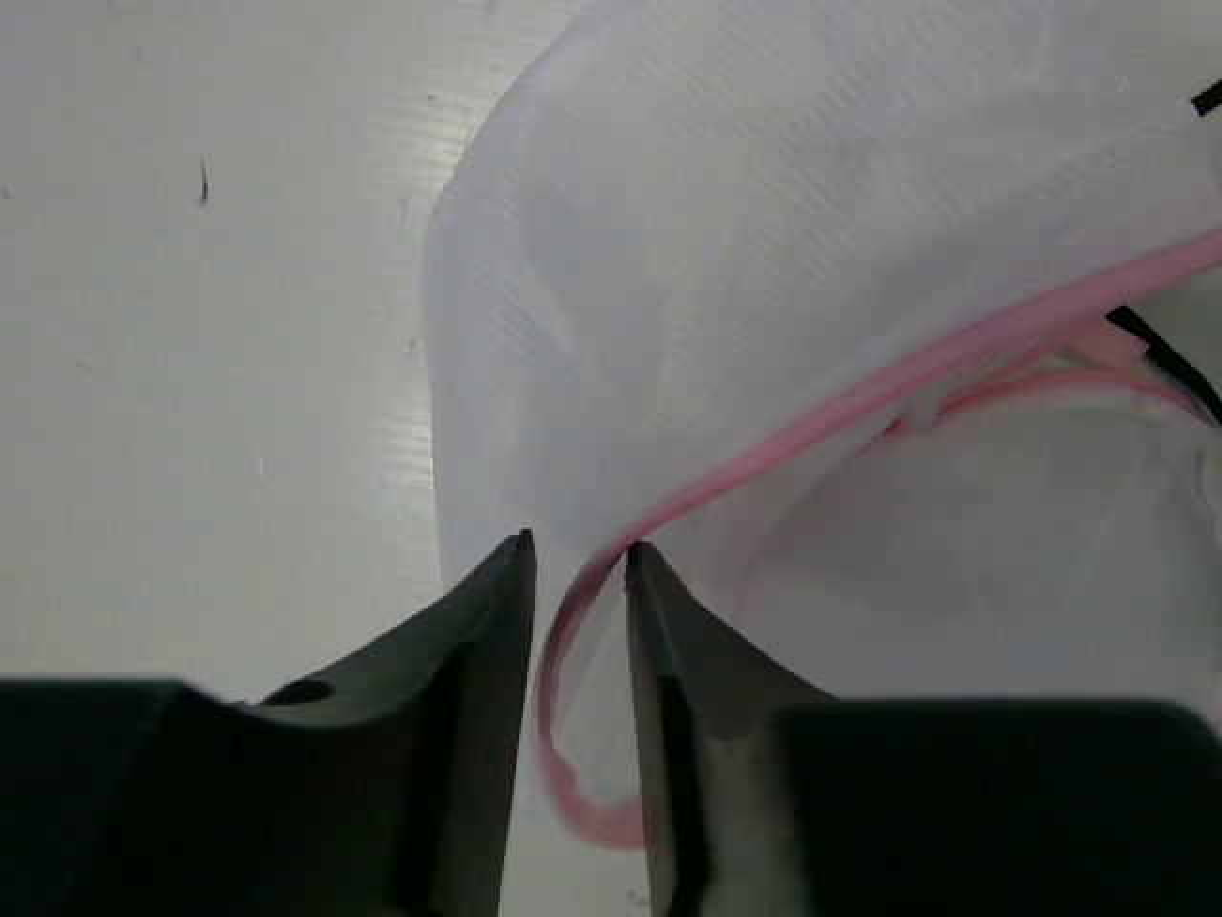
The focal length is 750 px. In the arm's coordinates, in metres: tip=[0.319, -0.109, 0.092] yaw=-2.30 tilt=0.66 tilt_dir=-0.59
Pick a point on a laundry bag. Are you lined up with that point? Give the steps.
Laundry bag: pixel (888, 367)
Spot straight below the gripper: (605, 494)
Error right in the image ~ 0.064 m
Error up in the image ~ 0.036 m
Image right, in the arm's axes = (cos(yaw), sin(yaw)) = (cos(-2.30), sin(-2.30)) = (-0.666, -0.746)
Image up, in the arm's axes = (-sin(yaw), cos(yaw)) = (0.746, -0.666)
Move = error right * image right + error up * image up = 0.064 * (-0.666, -0.746) + 0.036 * (0.746, -0.666) = (-0.016, -0.072) m
New position = tip + move = (0.319, -0.109) + (-0.016, -0.072) = (0.303, -0.181) m
Length of the move = sqrt((-0.016)**2 + (-0.072)**2) = 0.074 m
Lined up (within 0.02 m)? 0.074 >= 0.02, so no
